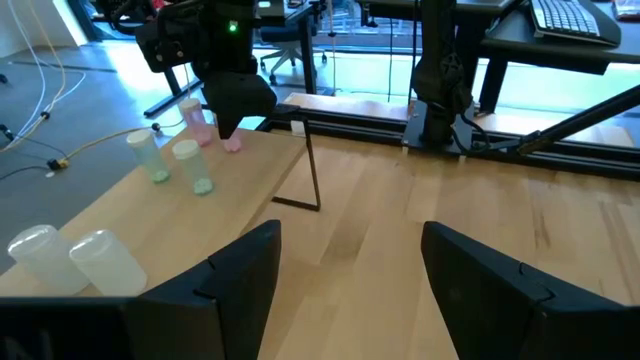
In which direction, left or right, would the white bottle at (38, 248) travel across the frame if it were taken away from the middle?
=> Left
Suppose the picture is drawn on a screen starting at its bottom row. Which shows up first, the small bottle at (141, 141) or the white bottle at (38, 248)?
=> The white bottle
Should someone push the small bottle at (141, 141) leftward, as the camera sees it, to bring it within the gripper's reach?
=> No
Hand placement for shoving the white bottle at (38, 248) away from the gripper: right or left side of it, from the camera's view?
=> Right
To bring the small bottle at (141, 141) within the gripper's grasp, should the gripper travel toward the camera image's left side?
=> Yes
If your eyes travel up the frame, which of the white bottle at (38, 248) or the small bottle at (141, 141) is the final one they meet?
=> The small bottle
